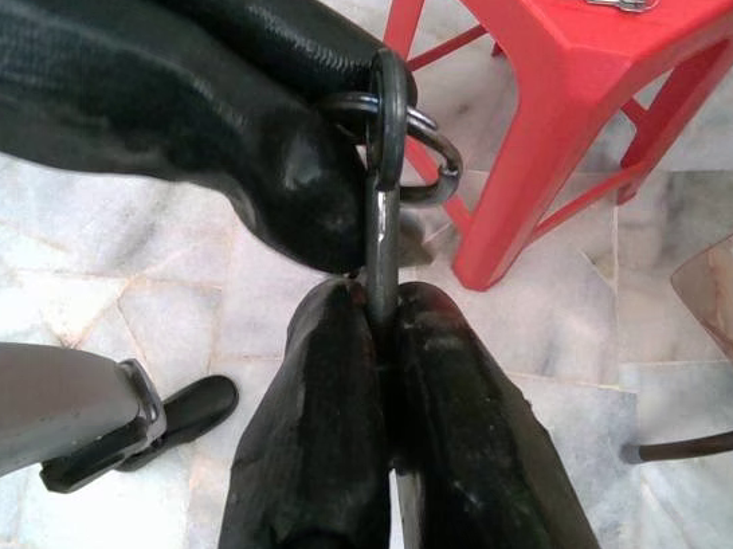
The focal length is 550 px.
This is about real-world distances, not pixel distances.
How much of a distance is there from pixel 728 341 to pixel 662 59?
30.2cm

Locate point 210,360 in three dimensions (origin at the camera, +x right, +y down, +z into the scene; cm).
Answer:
(-23.5, 12.8, 80.4)

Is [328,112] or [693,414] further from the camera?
[693,414]

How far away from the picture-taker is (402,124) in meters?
0.072

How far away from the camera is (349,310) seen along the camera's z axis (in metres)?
0.078

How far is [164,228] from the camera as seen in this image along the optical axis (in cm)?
87.2

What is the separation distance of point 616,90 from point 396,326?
495mm

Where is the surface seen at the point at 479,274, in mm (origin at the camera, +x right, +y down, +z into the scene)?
(168, -1, 801)

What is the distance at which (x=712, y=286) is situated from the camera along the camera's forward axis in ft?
1.829

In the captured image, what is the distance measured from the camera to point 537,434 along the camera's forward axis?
66mm

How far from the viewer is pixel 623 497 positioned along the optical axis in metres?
0.758

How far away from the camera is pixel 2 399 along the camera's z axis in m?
0.295

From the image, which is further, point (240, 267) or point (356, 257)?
point (240, 267)

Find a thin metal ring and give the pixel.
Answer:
[385,140]

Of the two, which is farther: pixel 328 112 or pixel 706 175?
pixel 706 175

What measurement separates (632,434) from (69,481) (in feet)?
2.388

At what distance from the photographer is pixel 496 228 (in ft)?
2.275

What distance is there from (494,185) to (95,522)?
0.693 metres
